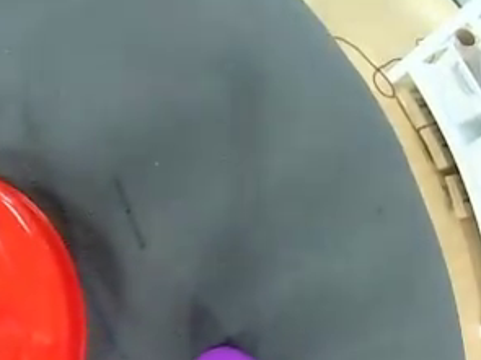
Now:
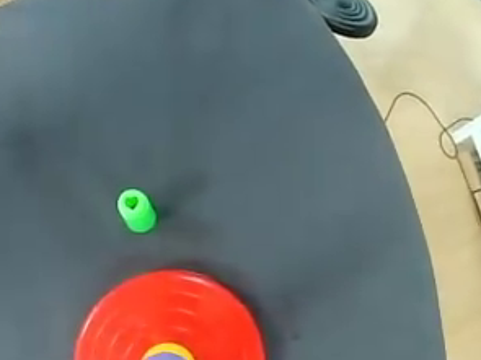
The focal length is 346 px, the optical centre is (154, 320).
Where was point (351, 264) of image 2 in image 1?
[235, 107]
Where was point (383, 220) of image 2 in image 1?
[285, 50]
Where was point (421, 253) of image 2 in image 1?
[364, 96]
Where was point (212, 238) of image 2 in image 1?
out of view
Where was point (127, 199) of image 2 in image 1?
out of view
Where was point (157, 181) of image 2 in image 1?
out of view
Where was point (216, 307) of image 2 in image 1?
out of view
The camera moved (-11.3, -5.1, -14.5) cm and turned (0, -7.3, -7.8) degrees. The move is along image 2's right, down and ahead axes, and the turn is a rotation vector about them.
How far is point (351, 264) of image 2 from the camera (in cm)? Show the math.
In image 1: (235, 107)
Lens distortion: too large to triangulate
Depth ≈ 29.2 cm
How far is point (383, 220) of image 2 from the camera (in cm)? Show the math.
In image 1: (285, 50)
Lens distortion: too large to triangulate
Depth ≈ 28.4 cm
